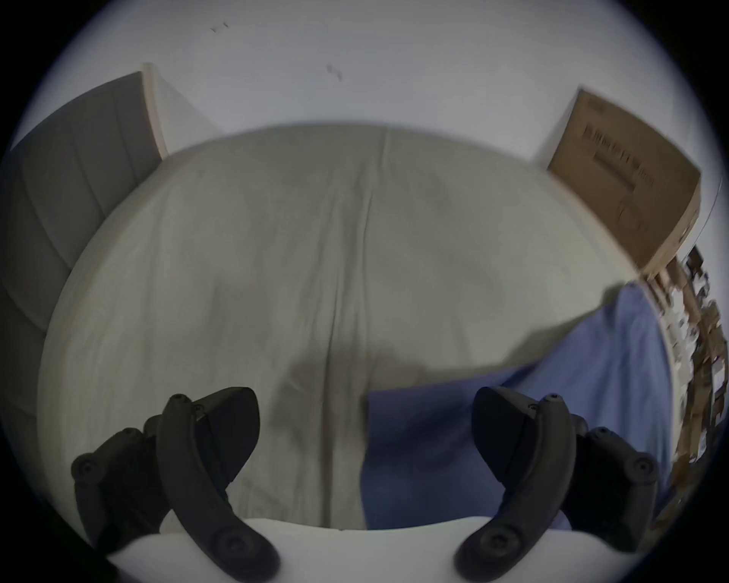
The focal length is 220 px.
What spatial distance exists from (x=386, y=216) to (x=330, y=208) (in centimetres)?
5.1

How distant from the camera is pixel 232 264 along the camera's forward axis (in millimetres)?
139

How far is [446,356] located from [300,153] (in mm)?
321

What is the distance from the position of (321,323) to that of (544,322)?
17.0cm

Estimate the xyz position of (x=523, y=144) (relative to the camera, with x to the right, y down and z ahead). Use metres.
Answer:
(0.605, -0.564, 0.546)

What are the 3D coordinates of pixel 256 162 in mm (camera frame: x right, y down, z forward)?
(-157, -188, 249)

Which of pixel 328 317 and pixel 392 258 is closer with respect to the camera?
pixel 328 317

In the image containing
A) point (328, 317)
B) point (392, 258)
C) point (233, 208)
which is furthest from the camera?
point (233, 208)

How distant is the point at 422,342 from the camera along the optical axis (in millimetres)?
118

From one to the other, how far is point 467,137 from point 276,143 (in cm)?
54.9

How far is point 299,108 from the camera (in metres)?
0.447

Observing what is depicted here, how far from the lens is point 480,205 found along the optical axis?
0.223 meters

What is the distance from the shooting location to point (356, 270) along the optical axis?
0.476 ft

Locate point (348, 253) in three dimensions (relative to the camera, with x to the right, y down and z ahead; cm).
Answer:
(-1.2, -2.8, 15.3)

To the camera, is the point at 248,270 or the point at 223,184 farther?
the point at 223,184

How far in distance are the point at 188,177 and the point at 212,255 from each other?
23.0 cm

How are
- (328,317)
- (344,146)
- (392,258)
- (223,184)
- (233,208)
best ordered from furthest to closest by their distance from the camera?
(344,146) → (223,184) → (233,208) → (392,258) → (328,317)

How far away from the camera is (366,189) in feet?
0.697

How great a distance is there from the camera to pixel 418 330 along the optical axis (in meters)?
0.122

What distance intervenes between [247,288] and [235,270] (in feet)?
0.069

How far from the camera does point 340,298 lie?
0.131 m

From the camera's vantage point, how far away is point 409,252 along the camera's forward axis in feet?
0.525

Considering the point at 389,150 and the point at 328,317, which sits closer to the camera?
the point at 328,317
